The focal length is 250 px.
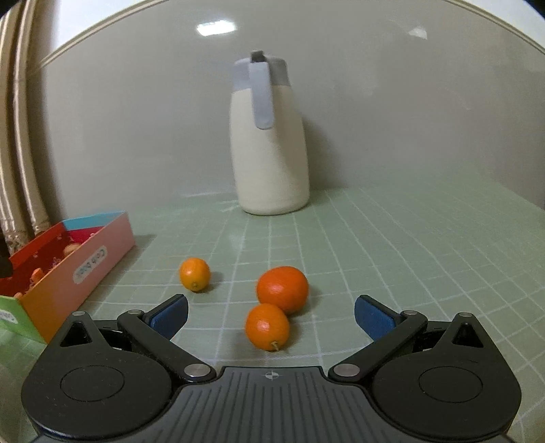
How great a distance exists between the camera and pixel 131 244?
35.8cm

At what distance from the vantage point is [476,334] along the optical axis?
0.199 ft

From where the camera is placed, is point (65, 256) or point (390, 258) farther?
point (65, 256)

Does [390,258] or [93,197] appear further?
[93,197]

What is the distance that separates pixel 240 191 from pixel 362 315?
13.61 inches

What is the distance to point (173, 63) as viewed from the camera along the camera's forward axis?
17.38 inches

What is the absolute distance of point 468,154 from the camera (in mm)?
485

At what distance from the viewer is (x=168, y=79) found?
0.456 m

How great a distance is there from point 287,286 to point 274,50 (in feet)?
1.596

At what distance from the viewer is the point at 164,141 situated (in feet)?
1.685

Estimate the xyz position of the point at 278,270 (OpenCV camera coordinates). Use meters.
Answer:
(0.005, 0.028, 0.199)

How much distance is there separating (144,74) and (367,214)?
22.11 inches

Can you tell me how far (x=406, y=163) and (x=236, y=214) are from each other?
399mm

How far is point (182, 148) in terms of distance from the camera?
0.519m

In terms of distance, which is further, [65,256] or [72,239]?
[72,239]

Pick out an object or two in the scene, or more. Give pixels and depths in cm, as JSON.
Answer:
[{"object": "larger orange", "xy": [282, 289], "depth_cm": 18.6}, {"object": "small orange", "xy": [195, 273], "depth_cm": 23.2}, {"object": "grey lid", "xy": [279, 72], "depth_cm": 33.9}, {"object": "box", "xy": [85, 262], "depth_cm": 24.2}]

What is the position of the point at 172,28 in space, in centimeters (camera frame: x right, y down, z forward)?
(-22.5, -47.0, 40.5)

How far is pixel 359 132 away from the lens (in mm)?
490
